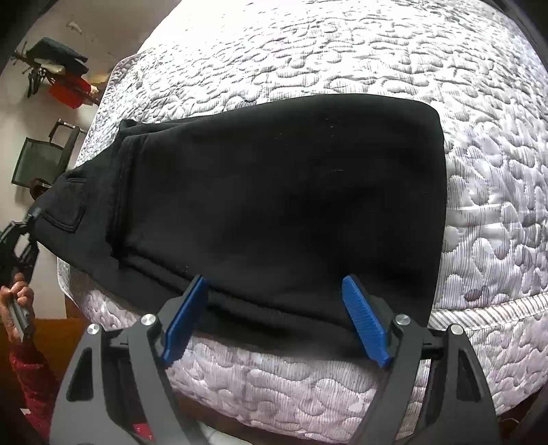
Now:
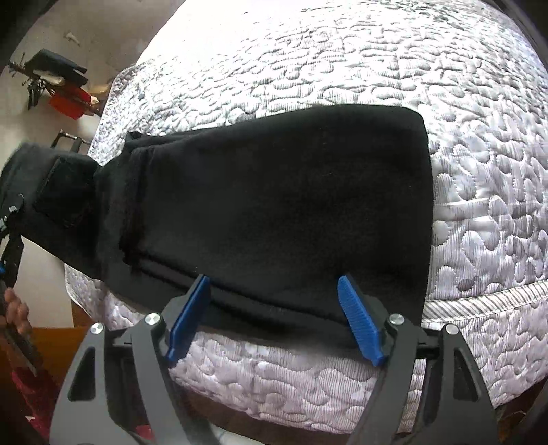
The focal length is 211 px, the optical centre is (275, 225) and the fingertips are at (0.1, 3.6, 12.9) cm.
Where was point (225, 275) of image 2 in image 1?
[221, 275]
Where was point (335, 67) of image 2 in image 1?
[343, 58]
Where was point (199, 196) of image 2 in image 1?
[190, 188]
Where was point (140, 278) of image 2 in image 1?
[128, 274]
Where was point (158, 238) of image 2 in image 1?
[148, 232]
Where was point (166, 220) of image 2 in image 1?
[155, 214]
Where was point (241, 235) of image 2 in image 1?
[238, 232]
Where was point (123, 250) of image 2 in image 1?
[111, 244]
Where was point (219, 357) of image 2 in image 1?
[208, 362]
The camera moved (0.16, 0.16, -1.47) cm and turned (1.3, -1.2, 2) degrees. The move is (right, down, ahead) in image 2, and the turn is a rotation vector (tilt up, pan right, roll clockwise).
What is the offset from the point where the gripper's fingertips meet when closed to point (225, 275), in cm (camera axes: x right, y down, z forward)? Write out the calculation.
Match in image 1: (221, 275)
Lens distortion: small
Without the rotation = (221, 275) rotated by (-1.3, 1.2, -2) degrees = (227, 282)
Disparity in y = 282 - 275 = 7 px, too small to triangulate
Depth by eye ~ 14.8 cm
Right of the camera ~ -3.7 cm
Down from the camera ~ 3.7 cm
From the fingertips = (right, down, depth) - fingertips = (-3.7, 3.7, 14.8) - (0.1, 3.6, 12.9) = (-3.8, 0.1, 1.9) cm
If I closed now, would that point be between the fingertips? no
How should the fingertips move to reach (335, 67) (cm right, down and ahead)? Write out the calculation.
Match in image 1: (343, 58)
Lens distortion: too large to triangulate
Depth by eye ~ 16.1 cm
Right of the camera ~ 6.0 cm
Down from the camera ~ -15.7 cm
From the fingertips = (right, down, depth) - fingertips = (6.0, -15.7, 16.1) - (0.1, 3.6, 12.9) = (5.9, -19.3, 3.2) cm
If I closed now, would that point be between the fingertips? no
